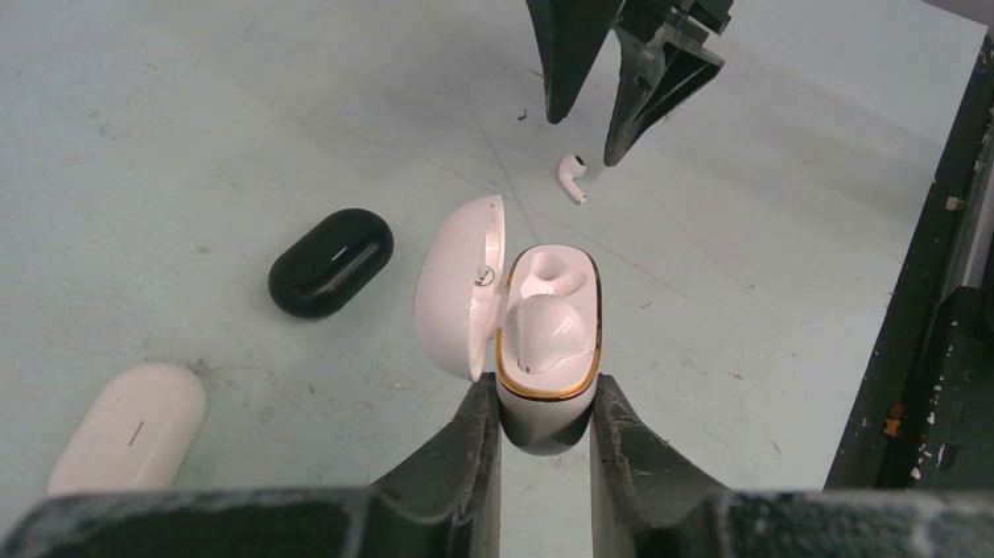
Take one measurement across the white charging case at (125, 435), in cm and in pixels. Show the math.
True size ~ 4.0 cm
Opposite edges: (87, 413), (179, 468)
Size in the image = sqrt((179 - 87)**2 + (468 - 413)**2) = 107 px
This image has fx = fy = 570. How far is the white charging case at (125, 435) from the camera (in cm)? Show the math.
Depth = focal length * true size / size in the image = 570 * 4.0 / 107 = 21.3 cm
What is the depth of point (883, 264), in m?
0.335
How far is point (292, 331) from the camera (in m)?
0.272
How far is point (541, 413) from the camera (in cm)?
11.5
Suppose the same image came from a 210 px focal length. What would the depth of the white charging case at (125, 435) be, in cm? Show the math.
Depth = focal length * true size / size in the image = 210 * 4.0 / 107 = 7.9 cm
